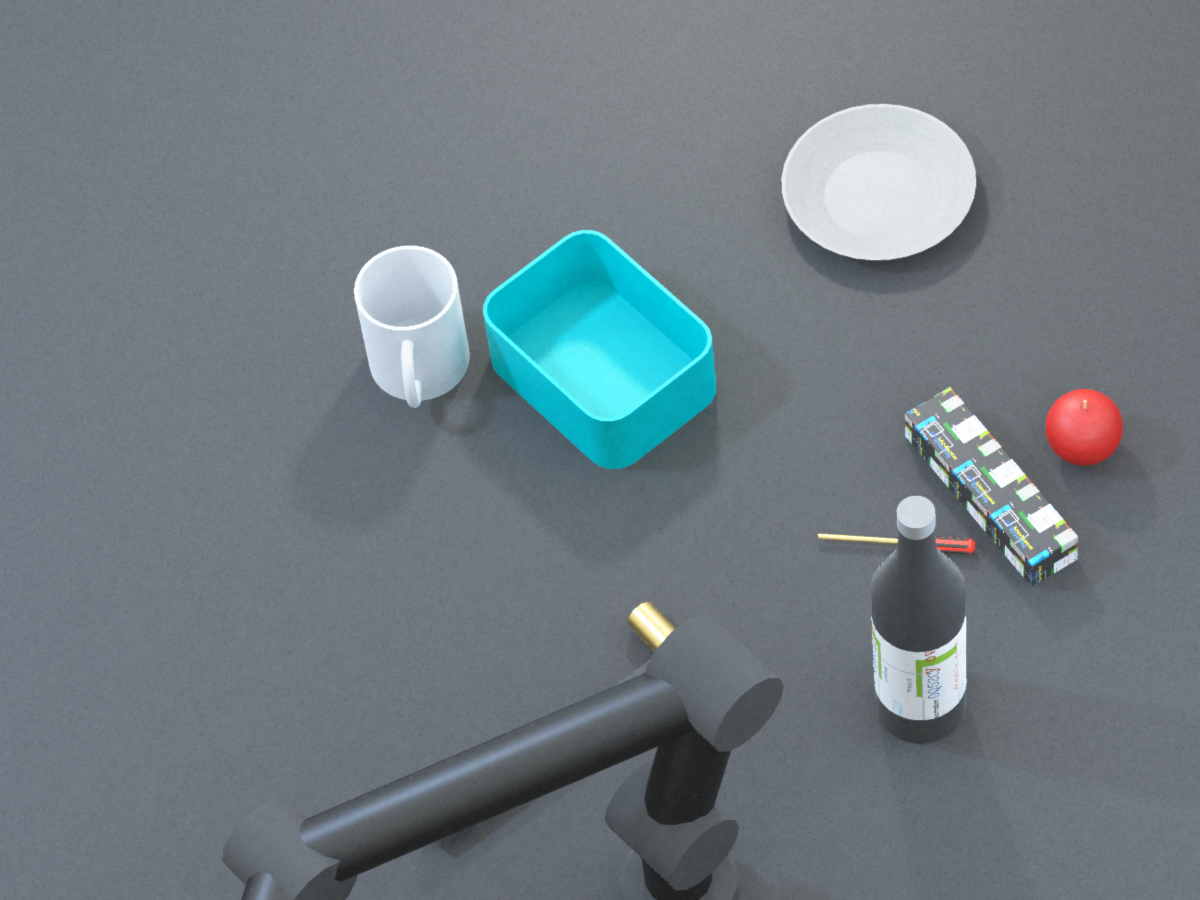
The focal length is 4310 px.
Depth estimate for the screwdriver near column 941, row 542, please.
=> 3.68 meters
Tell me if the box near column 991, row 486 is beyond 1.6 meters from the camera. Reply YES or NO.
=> YES
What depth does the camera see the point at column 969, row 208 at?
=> 3.86 meters
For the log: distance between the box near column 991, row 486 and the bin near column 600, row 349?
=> 0.39 meters
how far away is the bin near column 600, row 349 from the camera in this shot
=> 3.83 meters
